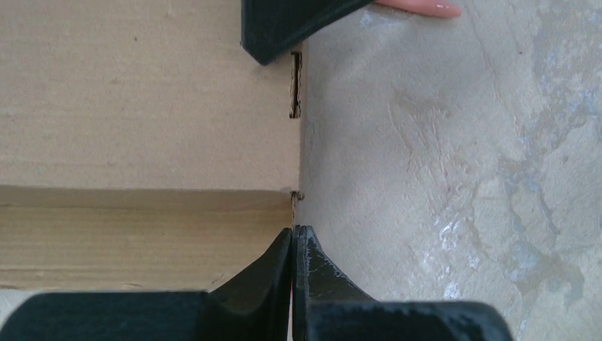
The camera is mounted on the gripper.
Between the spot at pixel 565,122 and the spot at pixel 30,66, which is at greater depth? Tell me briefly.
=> The spot at pixel 565,122, I'd say.
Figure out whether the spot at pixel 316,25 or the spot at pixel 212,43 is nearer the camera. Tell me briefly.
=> Looks like the spot at pixel 316,25.
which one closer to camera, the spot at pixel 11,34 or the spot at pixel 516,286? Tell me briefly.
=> I'd say the spot at pixel 11,34.
